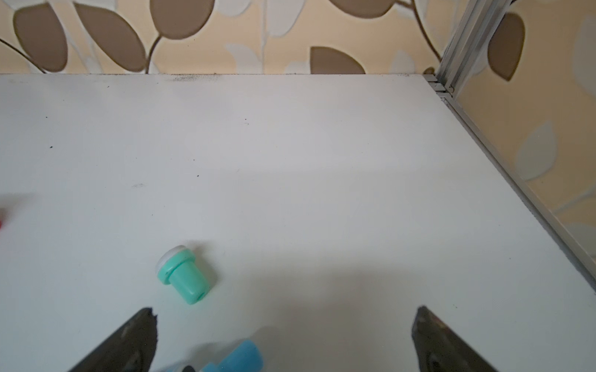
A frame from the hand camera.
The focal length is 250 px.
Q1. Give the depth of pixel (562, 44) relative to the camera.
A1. about 0.277 meters

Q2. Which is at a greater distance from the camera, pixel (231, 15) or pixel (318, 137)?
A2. pixel (231, 15)

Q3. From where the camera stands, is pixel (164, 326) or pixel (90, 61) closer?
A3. pixel (164, 326)

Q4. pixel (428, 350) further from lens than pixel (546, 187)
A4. no

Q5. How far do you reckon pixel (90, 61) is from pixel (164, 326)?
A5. about 0.415 meters

